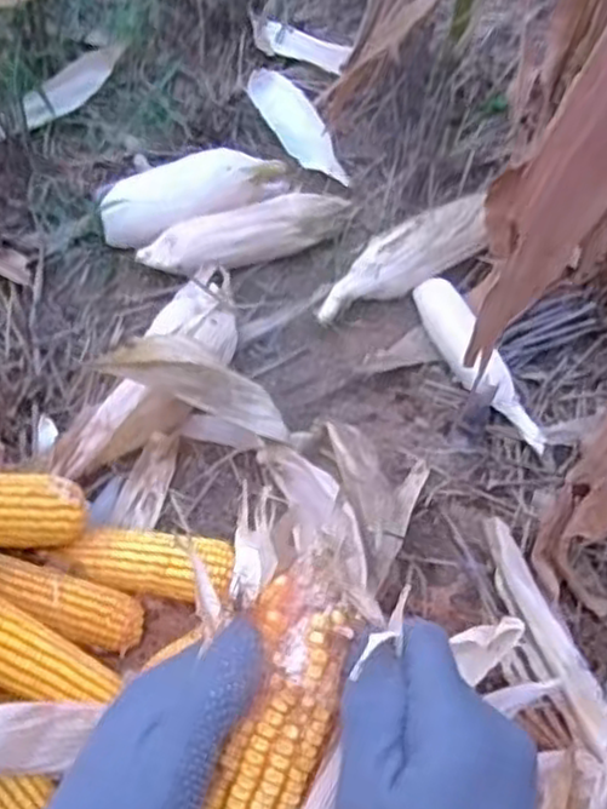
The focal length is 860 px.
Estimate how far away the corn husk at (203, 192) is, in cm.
105.4
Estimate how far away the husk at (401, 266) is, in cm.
101.0
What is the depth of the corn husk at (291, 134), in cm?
116.3
